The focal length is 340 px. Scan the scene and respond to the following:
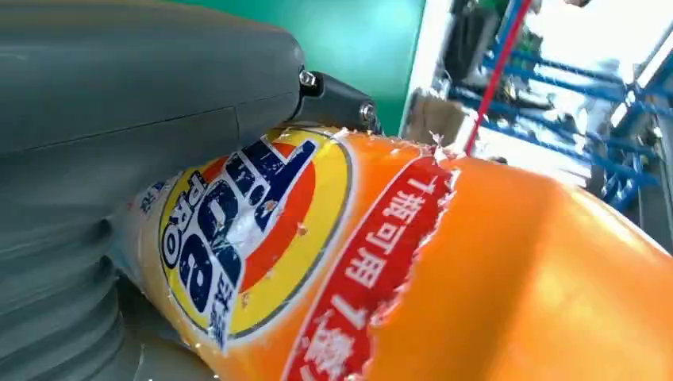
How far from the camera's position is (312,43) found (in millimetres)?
479

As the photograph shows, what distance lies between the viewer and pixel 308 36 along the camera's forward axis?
1.526 ft

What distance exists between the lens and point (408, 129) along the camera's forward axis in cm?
108.5
